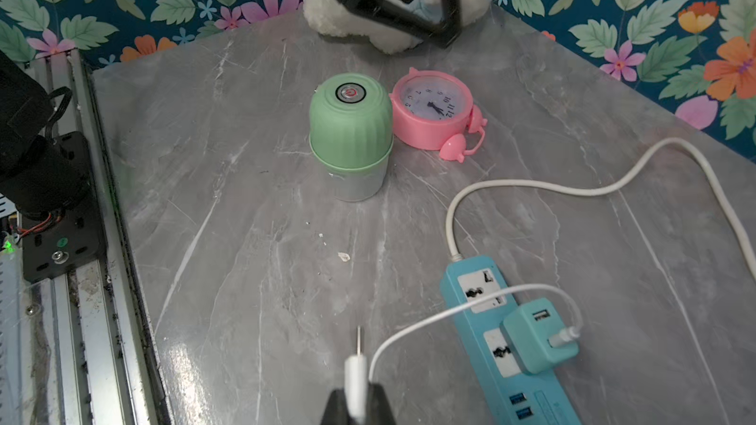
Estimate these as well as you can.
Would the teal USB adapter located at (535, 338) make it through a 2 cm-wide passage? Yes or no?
No.
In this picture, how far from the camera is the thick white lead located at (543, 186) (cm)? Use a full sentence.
The thick white lead located at (543, 186) appears at a camera distance of 38.8 cm.
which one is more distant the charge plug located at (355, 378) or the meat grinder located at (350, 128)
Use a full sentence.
Depth comparison of the charge plug located at (355, 378) and the meat grinder located at (350, 128): the farther is the meat grinder.
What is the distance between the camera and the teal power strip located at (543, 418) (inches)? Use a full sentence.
The distance between the lens and the teal power strip located at (543, 418) is 9.3 in.
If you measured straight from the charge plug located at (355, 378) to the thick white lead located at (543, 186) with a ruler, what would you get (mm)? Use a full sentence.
The real-world distance between the charge plug located at (355, 378) and the thick white lead located at (543, 186) is approximately 389 mm.
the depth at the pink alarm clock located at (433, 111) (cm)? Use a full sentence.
The camera is separated from the pink alarm clock located at (433, 111) by 42.0 cm.
